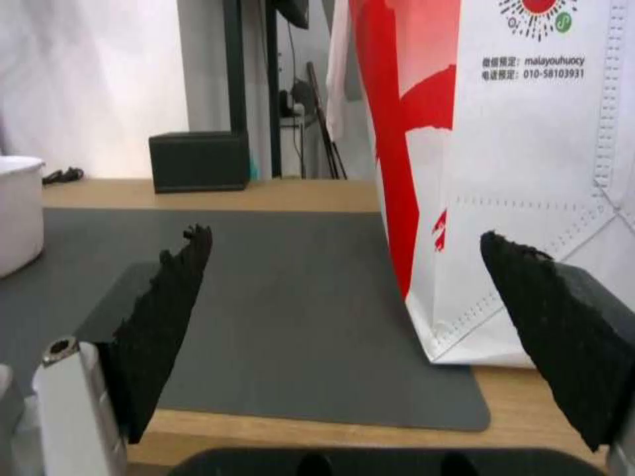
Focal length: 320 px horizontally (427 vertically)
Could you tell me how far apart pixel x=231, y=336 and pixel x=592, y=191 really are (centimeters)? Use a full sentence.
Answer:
As the crow flies, pixel x=231, y=336 to pixel x=592, y=191 is 29.3 cm.
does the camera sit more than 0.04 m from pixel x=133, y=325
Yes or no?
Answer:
Yes
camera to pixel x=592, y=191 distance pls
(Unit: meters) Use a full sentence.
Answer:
The camera sees pixel x=592, y=191 at a depth of 0.195 m.
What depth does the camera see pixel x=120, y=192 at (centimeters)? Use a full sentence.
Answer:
The z-distance from the camera to pixel x=120, y=192 is 72.6 cm.
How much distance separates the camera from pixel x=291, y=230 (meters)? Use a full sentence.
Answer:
Pixel x=291, y=230 is at a depth of 0.543 m.
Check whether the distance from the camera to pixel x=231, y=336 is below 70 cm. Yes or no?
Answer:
Yes
